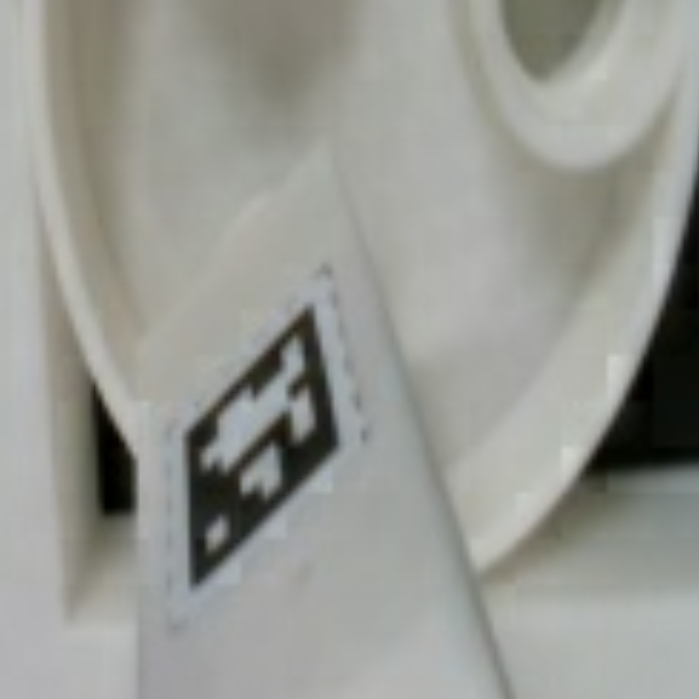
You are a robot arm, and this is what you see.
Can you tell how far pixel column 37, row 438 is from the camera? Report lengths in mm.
144 millimetres.
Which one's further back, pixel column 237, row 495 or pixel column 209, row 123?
Pixel column 209, row 123.
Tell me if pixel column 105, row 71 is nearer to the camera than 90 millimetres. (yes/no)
No.
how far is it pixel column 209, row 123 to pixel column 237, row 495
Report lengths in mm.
61 millimetres.
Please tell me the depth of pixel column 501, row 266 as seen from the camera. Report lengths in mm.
167 millimetres.
